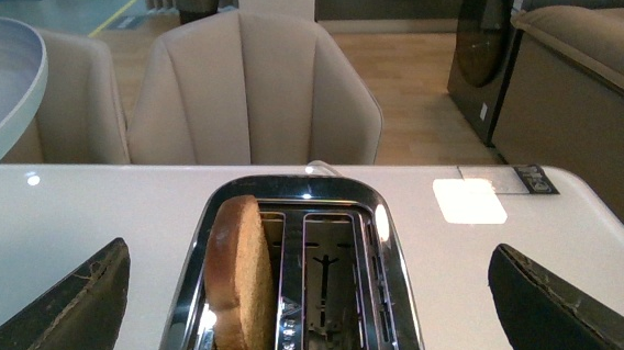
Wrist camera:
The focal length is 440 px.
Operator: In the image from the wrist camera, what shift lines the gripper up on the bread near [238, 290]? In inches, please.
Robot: left by 1.1 inches; down by 4.5 inches
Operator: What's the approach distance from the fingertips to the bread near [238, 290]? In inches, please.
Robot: ~3.8 inches
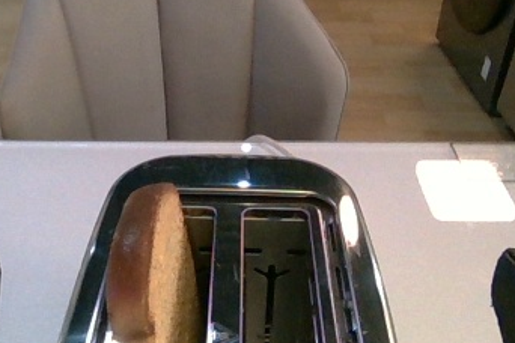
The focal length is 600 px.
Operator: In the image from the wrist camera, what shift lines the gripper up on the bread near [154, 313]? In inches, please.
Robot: left by 1.0 inches; down by 4.6 inches
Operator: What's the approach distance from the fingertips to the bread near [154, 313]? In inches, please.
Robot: ~3.9 inches
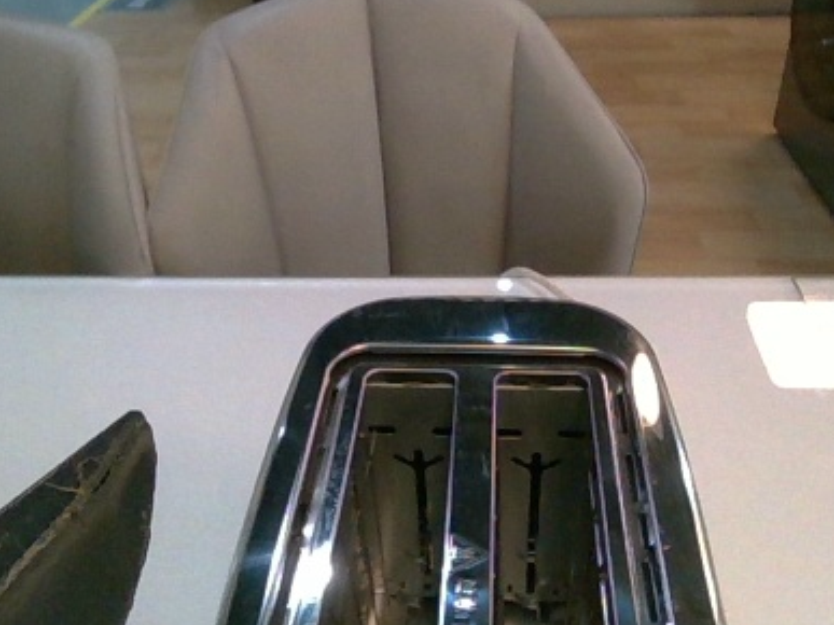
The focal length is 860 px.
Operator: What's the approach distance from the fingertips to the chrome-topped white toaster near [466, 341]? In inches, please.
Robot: ~8.3 inches
